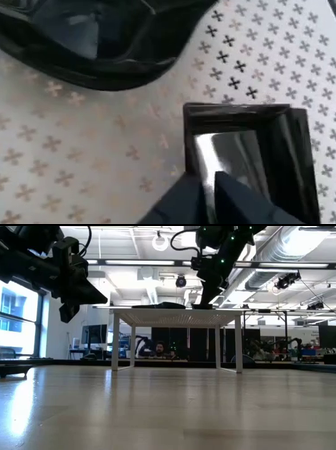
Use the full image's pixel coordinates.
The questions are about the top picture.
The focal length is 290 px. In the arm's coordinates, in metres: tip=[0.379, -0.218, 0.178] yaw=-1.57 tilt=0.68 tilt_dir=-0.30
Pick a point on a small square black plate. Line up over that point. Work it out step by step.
Small square black plate: at (252, 162)
Going straight down, the gripper lands at: (188, 188)
Gap right in the image ≈ 0.024 m
Gap up in the image ≈ 0.010 m
Image right, in the arm's axes = (cos(yaw), sin(yaw)) = (cos(-1.57), sin(-1.57)) = (0.001, -1.000)
Image up, in the arm's axes = (-sin(yaw), cos(yaw)) = (1.000, 0.001)
Move = gap right × image right + gap up × image up = 0.024 × (0.001, -1.000) + 0.010 × (1.000, 0.001) = (0.010, -0.024) m
Goal = tip + move = (0.379, -0.218) + (0.010, -0.024) = (0.389, -0.242) m
Length of the move = √(0.010² + (-0.024)²) = 0.026 m
Lined up before moving (within 0.02 m)? 0.026 ≥ 0.02, so no
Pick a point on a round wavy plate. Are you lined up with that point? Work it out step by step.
Round wavy plate: at (81, 25)
Going straight down, the gripper lands at: (188, 188)
Gap right in the image ≈ -0.053 m
Gap up in the image ≈ 0.063 m
Image right, in the arm's axes = (cos(yaw), sin(yaw)) = (cos(-1.57), sin(-1.57)) = (0.001, -1.000)
Image up, in the arm's axes = (-sin(yaw), cos(yaw)) = (1.000, 0.001)
Move = gap right × image right + gap up × image up = -0.053 × (0.001, -1.000) + 0.063 × (1.000, 0.001) = (0.063, 0.053) m
Goal = tip + move = (0.379, -0.218) + (0.063, 0.053) = (0.442, -0.165) m
Length of the move = √(0.063² + 0.053²) = 0.082 m
Lined up (within 0.02 m)? 0.082 ≥ 0.02, so no
